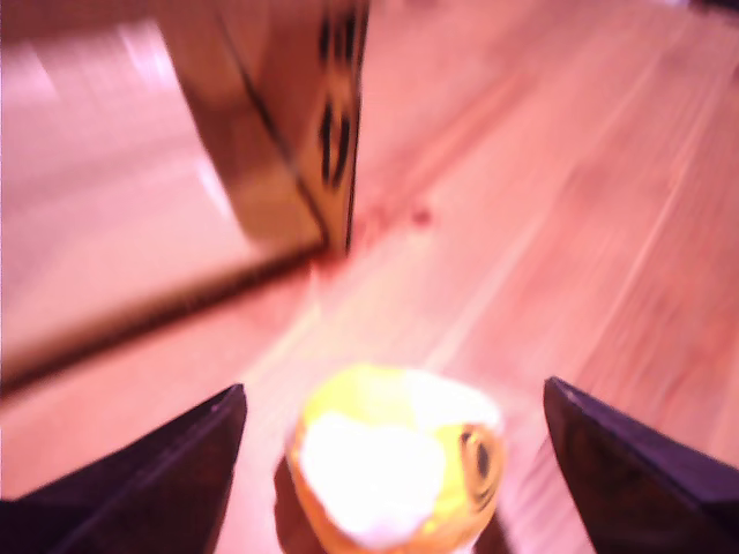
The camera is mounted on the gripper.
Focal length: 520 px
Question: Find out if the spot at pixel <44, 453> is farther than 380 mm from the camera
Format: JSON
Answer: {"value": false}

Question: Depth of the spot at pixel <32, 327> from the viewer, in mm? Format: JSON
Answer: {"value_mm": 177}

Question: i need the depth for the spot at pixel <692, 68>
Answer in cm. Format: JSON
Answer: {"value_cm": 34.6}

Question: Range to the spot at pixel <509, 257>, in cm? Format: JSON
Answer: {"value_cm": 22.1}

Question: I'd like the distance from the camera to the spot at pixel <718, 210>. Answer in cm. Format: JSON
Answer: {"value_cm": 25.5}

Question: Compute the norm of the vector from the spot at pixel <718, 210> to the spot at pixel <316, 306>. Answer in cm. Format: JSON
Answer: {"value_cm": 20.3}

